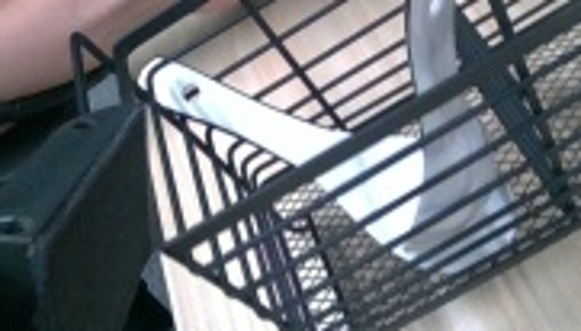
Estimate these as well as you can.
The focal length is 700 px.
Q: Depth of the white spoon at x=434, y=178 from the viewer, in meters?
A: approximately 0.180 m
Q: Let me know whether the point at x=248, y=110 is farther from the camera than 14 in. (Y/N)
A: N
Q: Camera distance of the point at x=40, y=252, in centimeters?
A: approximately 6.7 cm
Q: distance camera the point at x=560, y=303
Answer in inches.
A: approximately 9.8 in
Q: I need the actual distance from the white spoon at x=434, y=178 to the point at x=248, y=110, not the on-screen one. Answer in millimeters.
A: approximately 75 mm
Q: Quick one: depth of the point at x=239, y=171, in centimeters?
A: approximately 27.0 cm
